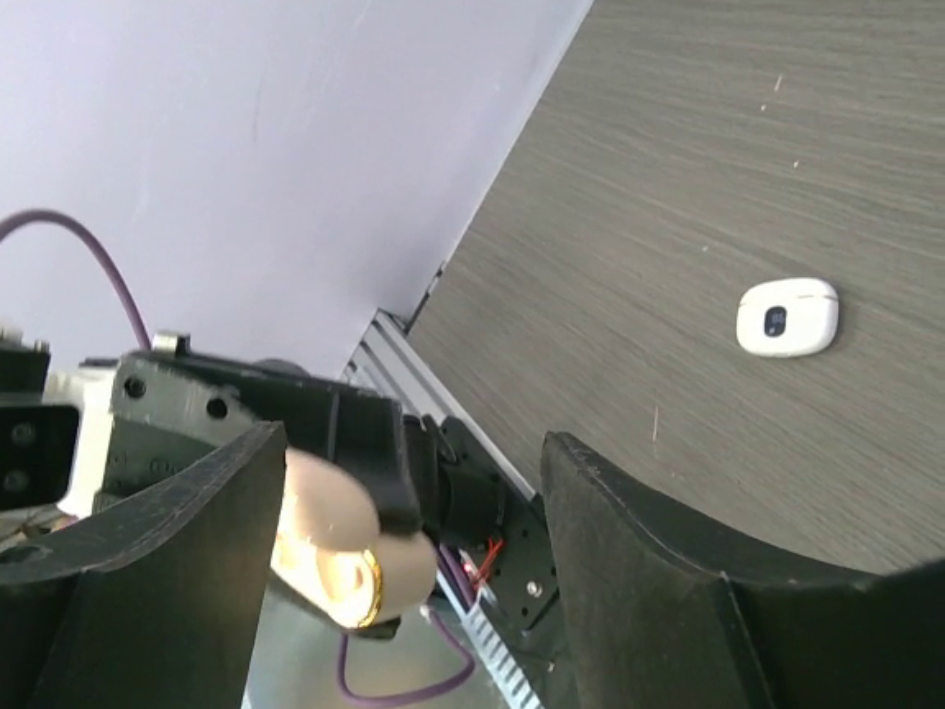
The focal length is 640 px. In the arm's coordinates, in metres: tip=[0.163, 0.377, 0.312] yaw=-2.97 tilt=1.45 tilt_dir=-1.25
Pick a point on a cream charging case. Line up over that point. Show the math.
Cream charging case: at (786, 315)
Spot straight below the gripper: (888, 590)
Error right in the image ≈ 0.004 m
Error up in the image ≈ 0.144 m
Image right, in the arm's axes = (cos(yaw), sin(yaw)) = (cos(-2.97), sin(-2.97)) = (-0.985, -0.171)
Image up, in the arm's axes = (-sin(yaw), cos(yaw)) = (0.171, -0.985)
Move = error right · image right + error up · image up = 0.004 · (-0.985, -0.171) + 0.144 · (0.171, -0.985) = (0.021, -0.143) m
Target = tip + move = (0.163, 0.377) + (0.021, -0.143) = (0.184, 0.234) m
Distance to move = √(0.021² + (-0.143)²) = 0.145 m
Lined up before the move (within 0.02 m)? 0.145 ≥ 0.02, so no
